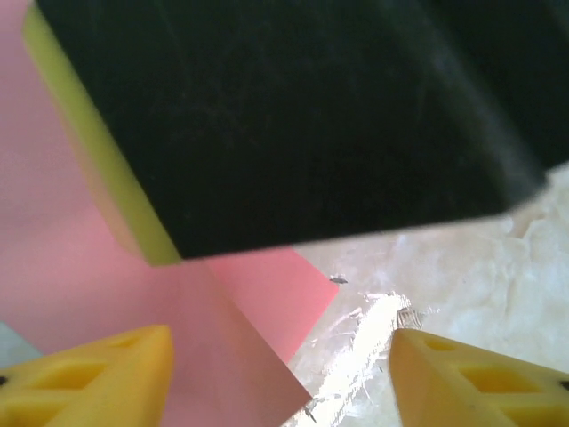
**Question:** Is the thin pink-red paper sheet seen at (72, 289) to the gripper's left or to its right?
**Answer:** left

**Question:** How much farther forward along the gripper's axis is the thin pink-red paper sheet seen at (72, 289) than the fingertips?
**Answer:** 4.0 cm

